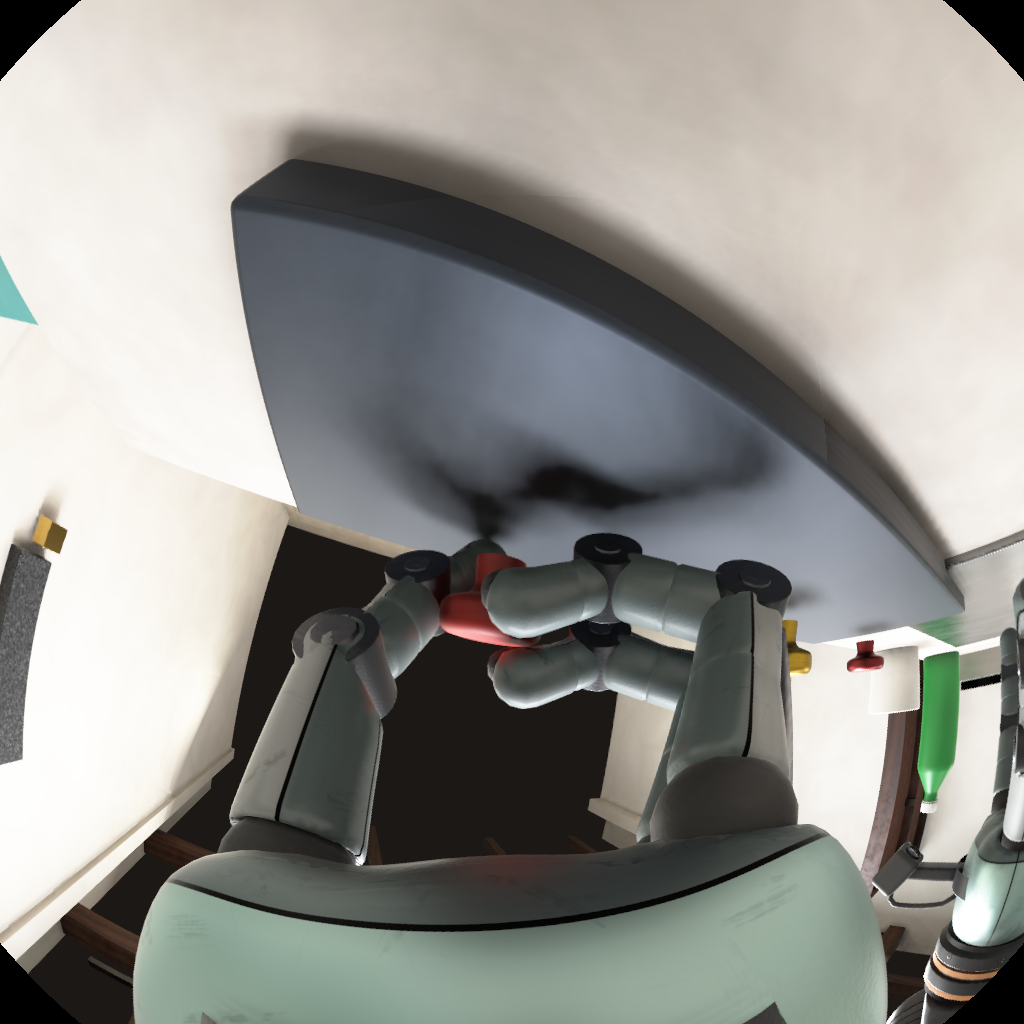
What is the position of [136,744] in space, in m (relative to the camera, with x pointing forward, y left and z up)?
(1.010, 1.664, -1.031)

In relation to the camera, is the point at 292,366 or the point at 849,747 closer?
the point at 292,366

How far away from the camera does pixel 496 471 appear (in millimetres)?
88

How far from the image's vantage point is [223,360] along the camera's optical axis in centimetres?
8.5

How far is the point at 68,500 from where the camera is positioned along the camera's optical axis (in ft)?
2.012

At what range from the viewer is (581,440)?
7.2 cm

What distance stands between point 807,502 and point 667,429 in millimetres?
43

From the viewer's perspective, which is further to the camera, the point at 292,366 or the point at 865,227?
the point at 292,366

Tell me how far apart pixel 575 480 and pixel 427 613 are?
0.157ft

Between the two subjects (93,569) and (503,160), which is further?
(93,569)

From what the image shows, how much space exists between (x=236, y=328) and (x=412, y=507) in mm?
70

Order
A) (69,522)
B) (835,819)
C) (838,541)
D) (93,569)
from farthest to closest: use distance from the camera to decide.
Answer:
(835,819), (93,569), (69,522), (838,541)

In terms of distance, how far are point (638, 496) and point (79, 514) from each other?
139.0cm

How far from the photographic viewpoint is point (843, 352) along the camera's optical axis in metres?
0.053

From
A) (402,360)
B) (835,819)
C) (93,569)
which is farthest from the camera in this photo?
(835,819)

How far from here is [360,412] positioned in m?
0.075

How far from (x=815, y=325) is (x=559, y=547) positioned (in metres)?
0.095

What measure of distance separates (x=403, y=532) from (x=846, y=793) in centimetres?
314.0

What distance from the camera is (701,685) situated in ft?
0.172

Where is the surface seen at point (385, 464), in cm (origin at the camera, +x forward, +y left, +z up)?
(9.4, 3.1, 1.1)

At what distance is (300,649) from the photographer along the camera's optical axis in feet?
0.235

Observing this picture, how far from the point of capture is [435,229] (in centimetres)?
4.1

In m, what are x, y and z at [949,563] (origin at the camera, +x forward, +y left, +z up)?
(0.106, -0.203, -0.024)
